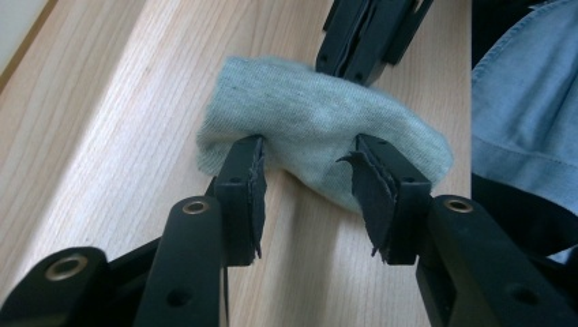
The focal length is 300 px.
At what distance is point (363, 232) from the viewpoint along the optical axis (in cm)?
12.6

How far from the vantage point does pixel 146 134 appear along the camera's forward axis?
0.133 meters

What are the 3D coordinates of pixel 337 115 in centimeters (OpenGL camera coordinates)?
(1.7, 1.7, -10.3)

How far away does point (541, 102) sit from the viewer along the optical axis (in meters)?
0.215

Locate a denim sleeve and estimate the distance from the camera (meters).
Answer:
(524, 102), 0.221 meters

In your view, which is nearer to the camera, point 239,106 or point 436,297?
point 436,297

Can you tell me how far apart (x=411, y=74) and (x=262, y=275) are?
0.122 m

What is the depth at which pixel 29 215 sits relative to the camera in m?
0.119

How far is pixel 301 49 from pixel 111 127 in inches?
3.90

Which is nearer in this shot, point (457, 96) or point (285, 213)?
point (285, 213)

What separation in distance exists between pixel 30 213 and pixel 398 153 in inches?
5.63

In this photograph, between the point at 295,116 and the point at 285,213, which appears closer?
the point at 295,116

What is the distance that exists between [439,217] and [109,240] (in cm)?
12.0

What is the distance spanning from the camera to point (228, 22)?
0.509 feet

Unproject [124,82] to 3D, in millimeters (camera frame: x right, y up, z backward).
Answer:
(-79, 39, -140)

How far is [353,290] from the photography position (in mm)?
119

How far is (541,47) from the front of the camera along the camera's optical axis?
22.3cm

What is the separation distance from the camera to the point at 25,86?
0.447 feet
